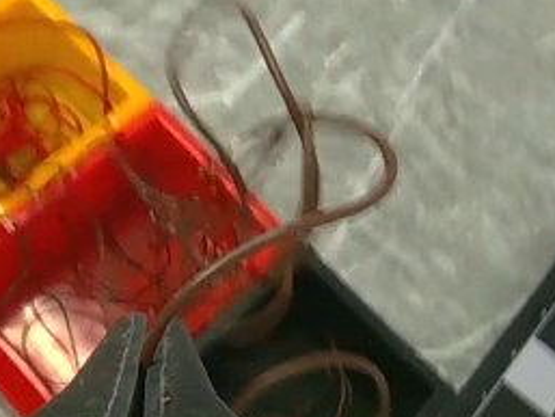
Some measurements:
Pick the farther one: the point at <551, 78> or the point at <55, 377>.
The point at <551, 78>.
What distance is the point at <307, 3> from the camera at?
Around 66 cm.
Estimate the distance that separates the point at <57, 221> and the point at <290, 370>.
Around 17 cm.
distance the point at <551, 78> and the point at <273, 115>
Around 22 cm.
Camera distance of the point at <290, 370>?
Around 53 cm.
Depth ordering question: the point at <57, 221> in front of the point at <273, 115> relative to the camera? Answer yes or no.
Yes.
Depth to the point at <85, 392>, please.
Around 10 cm.
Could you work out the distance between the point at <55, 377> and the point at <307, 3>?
Around 34 cm.
